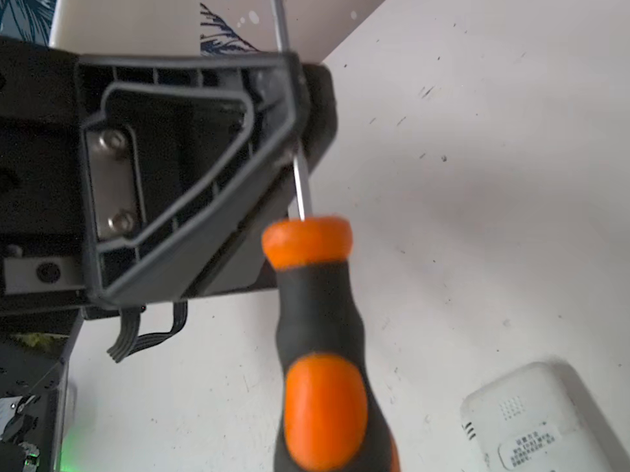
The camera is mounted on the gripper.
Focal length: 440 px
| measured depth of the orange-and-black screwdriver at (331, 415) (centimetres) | 7.8 |
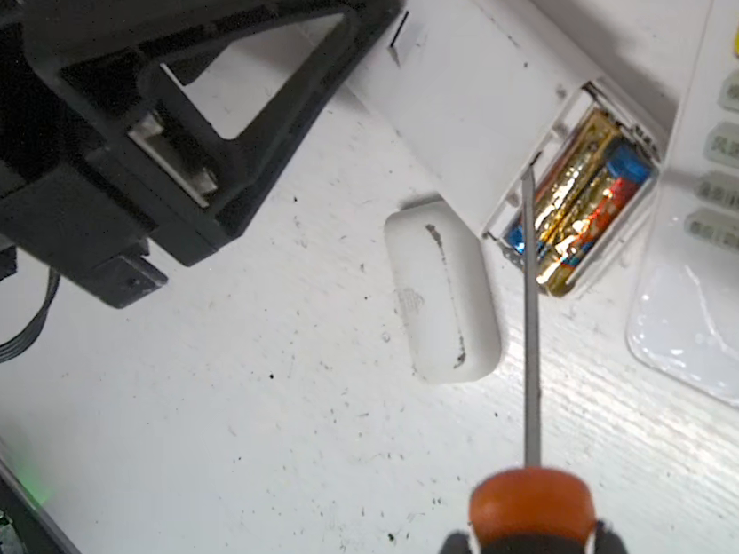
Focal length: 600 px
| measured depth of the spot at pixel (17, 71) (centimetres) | 15.3 |
